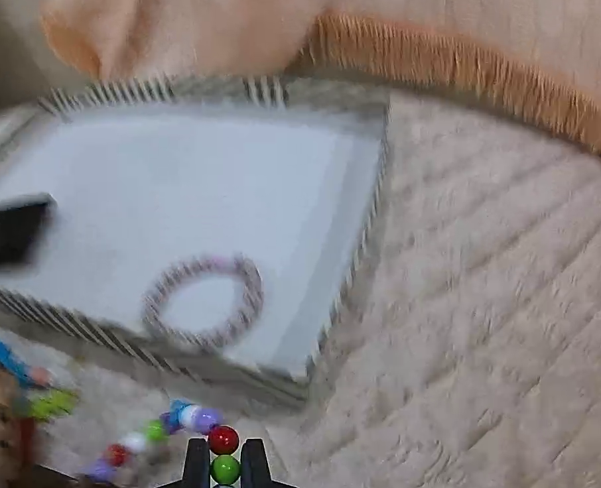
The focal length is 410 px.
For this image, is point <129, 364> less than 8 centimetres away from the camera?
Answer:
nope
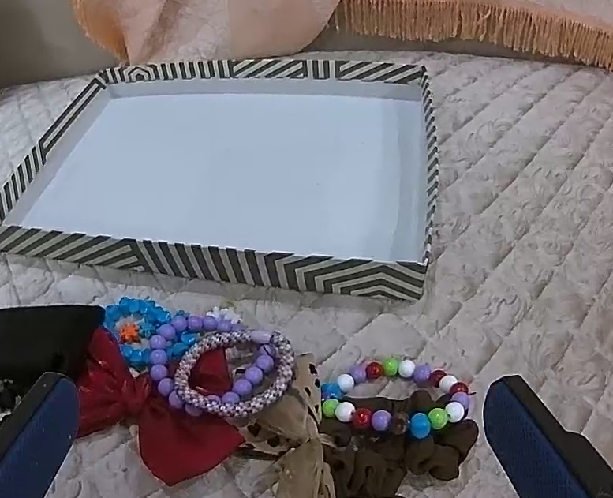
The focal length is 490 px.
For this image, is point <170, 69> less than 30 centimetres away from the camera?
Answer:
nope
